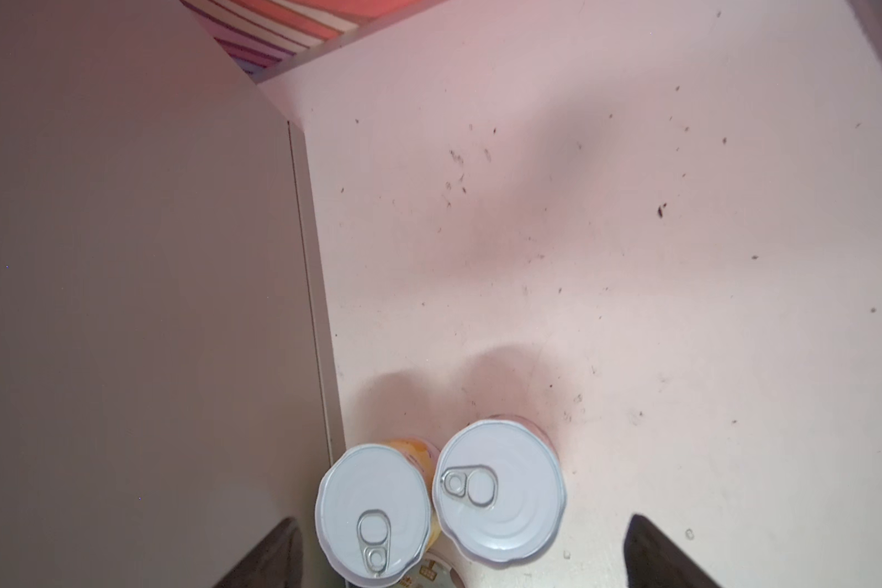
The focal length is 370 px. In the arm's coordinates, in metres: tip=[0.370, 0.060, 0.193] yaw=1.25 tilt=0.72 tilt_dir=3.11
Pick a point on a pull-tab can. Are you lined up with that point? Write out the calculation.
Pull-tab can: at (377, 525)
Spot straight below the gripper: (505, 469)
Offset right in the picture ≈ -0.078 m
Offset up in the picture ≈ -0.032 m
Picture right, in the arm's axes = (cos(yaw), sin(yaw)) = (cos(1.25), sin(1.25)) = (0.315, 0.949)
Picture up, in the arm's axes = (-sin(yaw), cos(yaw)) = (-0.949, 0.315)
Move = offset right * picture right + offset up * picture up = -0.078 * (0.315, 0.949) + (-0.032) * (-0.949, 0.315) = (0.006, -0.084) m
Goal = tip + move = (0.370, 0.060) + (0.006, -0.084) = (0.376, -0.024) m
Distance to move = sqrt(0.006^2 + (-0.084)^2) = 0.084 m
Lined up (within 0.02 m)? 0.084 >= 0.02, so no
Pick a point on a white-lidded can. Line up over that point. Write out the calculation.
White-lidded can: at (498, 491)
Spot straight below the gripper: (505, 469)
Offset right in the picture ≈ -0.005 m
Offset up in the picture ≈ -0.011 m
Picture right, in the arm's axes = (cos(yaw), sin(yaw)) = (cos(1.25), sin(1.25)) = (0.315, 0.949)
Picture up, in the arm's axes = (-sin(yaw), cos(yaw)) = (-0.949, 0.315)
Move = offset right * picture right + offset up * picture up = -0.005 * (0.315, 0.949) + (-0.011) * (-0.949, 0.315) = (0.009, -0.008) m
Goal = tip + move = (0.370, 0.060) + (0.009, -0.008) = (0.379, 0.052) m
Distance to move = sqrt(0.009^2 + (-0.008)^2) = 0.012 m
Already lined up (within 0.02 m)? 0.012 < 0.02, so yes
